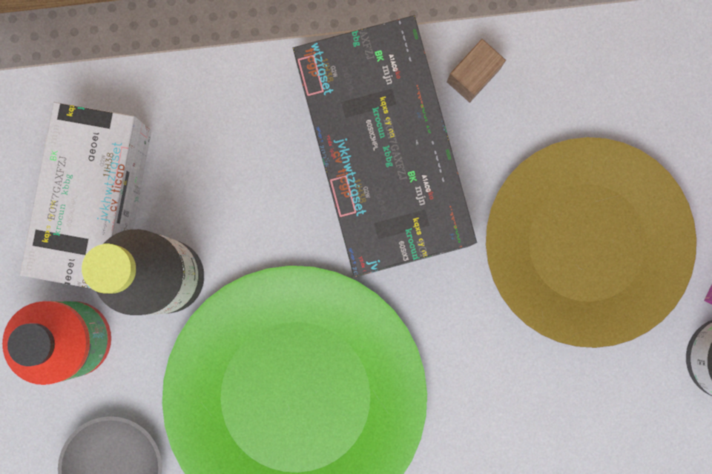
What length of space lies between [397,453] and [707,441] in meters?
0.250

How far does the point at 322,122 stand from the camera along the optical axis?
87.3 cm

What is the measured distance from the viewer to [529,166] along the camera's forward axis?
3.024 feet

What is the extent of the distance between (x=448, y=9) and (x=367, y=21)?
0.113 meters

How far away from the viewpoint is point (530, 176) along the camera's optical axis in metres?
0.924

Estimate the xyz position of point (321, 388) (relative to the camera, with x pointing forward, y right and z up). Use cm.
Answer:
(92.4, -2.8, -12.2)

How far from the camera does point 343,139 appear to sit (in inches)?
34.32

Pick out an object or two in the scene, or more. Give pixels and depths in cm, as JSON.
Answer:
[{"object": "plate", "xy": [591, 242], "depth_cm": 93.1}, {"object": "bottle", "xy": [55, 341], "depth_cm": 81.9}]

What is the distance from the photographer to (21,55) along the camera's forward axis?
1595mm

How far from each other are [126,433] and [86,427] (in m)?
0.033

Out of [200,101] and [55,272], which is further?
[200,101]

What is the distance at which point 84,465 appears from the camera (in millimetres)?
919

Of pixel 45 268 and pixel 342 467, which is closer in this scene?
pixel 45 268

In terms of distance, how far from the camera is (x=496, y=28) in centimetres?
94.5

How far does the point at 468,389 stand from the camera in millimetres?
928

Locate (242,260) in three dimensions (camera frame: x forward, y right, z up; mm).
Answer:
(934, -92, -19)

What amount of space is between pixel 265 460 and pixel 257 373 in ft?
0.228

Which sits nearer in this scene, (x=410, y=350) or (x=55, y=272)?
(x=55, y=272)
